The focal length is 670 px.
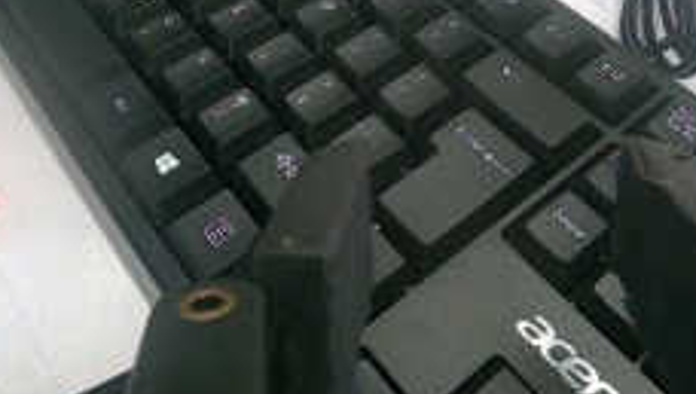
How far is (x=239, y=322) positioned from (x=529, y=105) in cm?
10.7

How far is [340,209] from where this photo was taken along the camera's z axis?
0.084 meters

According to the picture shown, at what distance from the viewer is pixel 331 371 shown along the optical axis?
7.8 centimetres

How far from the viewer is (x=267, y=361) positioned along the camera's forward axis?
0.067 meters

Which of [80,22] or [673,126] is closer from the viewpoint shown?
[673,126]

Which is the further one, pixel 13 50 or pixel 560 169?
pixel 13 50

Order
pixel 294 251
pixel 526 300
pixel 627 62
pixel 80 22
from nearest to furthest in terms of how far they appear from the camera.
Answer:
pixel 294 251 < pixel 526 300 < pixel 627 62 < pixel 80 22

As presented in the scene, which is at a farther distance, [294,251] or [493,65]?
[493,65]

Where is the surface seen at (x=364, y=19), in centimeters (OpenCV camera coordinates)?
(0.5, -4.9, 18.0)

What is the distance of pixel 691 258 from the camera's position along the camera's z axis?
0.233ft

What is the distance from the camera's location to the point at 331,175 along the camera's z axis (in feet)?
0.303

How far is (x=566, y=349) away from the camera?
0.420ft

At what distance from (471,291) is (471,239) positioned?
0.012m

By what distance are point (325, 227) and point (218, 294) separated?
1.4 cm

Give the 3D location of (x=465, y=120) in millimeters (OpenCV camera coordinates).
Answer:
(28, -18, 155)

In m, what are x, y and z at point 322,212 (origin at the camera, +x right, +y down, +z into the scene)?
(-0.003, 0.002, 0.084)

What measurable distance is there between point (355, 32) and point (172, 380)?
132 millimetres

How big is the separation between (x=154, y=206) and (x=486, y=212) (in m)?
0.074

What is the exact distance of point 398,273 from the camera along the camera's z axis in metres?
0.139

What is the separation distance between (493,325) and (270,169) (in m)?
0.061

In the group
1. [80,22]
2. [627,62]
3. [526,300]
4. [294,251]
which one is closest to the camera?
[294,251]

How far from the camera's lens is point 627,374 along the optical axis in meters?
0.124

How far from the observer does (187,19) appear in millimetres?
193
